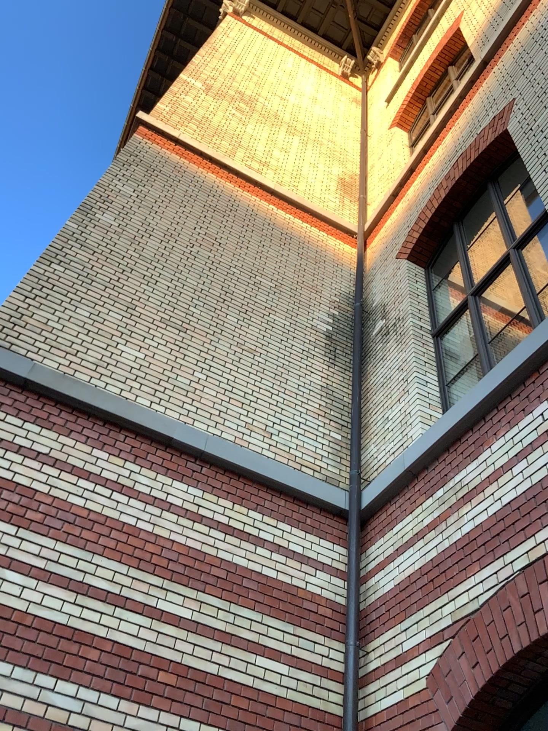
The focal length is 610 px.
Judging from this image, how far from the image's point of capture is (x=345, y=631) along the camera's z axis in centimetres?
440

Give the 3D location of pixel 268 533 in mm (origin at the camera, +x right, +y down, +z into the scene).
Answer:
(-36, 1368, 4758)

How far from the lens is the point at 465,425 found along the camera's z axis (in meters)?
4.36

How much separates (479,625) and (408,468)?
1.53 m

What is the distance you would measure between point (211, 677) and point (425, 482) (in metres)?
2.01

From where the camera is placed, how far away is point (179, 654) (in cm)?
385

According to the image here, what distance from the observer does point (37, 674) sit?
3432 millimetres

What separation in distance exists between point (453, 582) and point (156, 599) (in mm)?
1906

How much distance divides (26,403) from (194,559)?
1.71m

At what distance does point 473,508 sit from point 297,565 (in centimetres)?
149

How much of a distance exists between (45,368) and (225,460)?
160cm

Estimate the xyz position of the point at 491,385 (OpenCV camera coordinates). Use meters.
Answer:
(1.49, 0.18, 4.16)

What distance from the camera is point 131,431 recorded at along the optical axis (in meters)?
4.78

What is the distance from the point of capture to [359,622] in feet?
14.6

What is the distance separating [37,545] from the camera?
388 cm

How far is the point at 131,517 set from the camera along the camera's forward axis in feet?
14.2

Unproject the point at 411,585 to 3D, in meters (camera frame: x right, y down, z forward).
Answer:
(0.94, 1.55, 4.16)

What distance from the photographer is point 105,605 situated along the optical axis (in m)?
3.84
